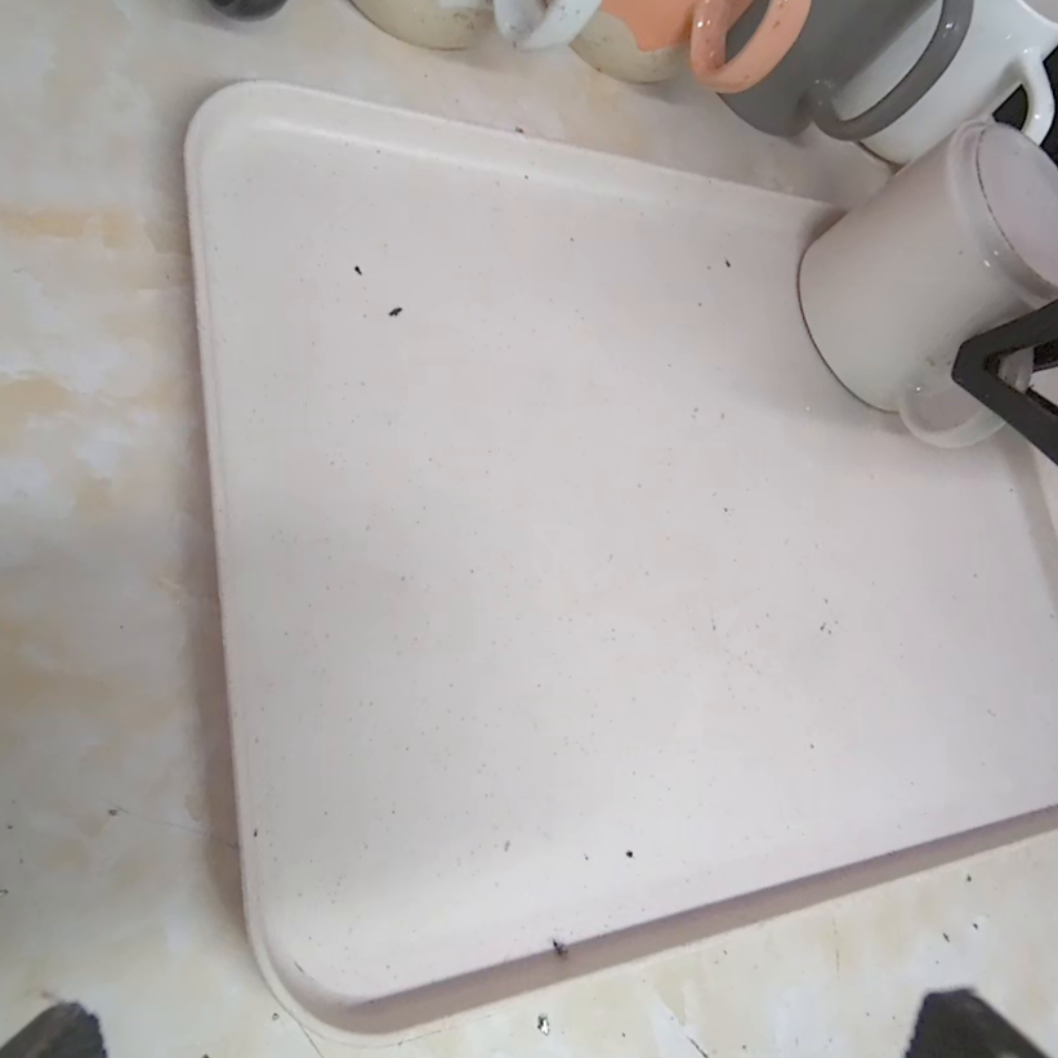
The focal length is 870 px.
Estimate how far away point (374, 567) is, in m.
0.261
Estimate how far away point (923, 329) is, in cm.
34.8
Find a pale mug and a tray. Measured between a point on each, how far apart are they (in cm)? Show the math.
Pale mug: at (933, 271), depth ≈ 33.5 cm
Tray: at (592, 632), depth ≈ 28.9 cm
Gap in the image plane ≈ 18.7 cm
Depth gap = 33.5 - 28.9 = 4.6 cm
Distance = √(gap in the image plane² + depth gap²) = √(18.7² + 4.6²) = 19.3 cm
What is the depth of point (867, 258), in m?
0.355
